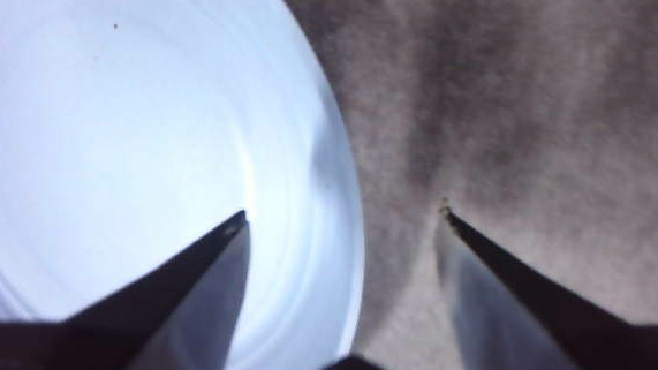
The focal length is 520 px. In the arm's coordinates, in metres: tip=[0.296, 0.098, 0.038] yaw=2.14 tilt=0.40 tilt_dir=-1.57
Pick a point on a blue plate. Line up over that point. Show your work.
Blue plate: pixel (114, 78)
Going straight down, the gripper lands at: (354, 240)
Offset right in the picture ≈ -0.083 m
Offset up in the picture ≈ 0.036 m
Picture right, in the arm's axes = (cos(yaw), sin(yaw)) = (cos(2.14), sin(2.14)) = (-0.539, 0.842)
Picture up, in the arm's axes = (-sin(yaw), cos(yaw)) = (-0.842, -0.539)
Move = offset right * picture right + offset up * picture up = -0.083 * (-0.539, 0.842) + 0.036 * (-0.842, -0.539) = (0.014, -0.089) m
New position = tip + move = (0.296, 0.098) + (0.014, -0.089) = (0.310, 0.009) m
Distance to move = sqrt(0.014^2 + (-0.089)^2) = 0.090 m
Lined up already (within 0.02 m)? 0.090 >= 0.02, so no
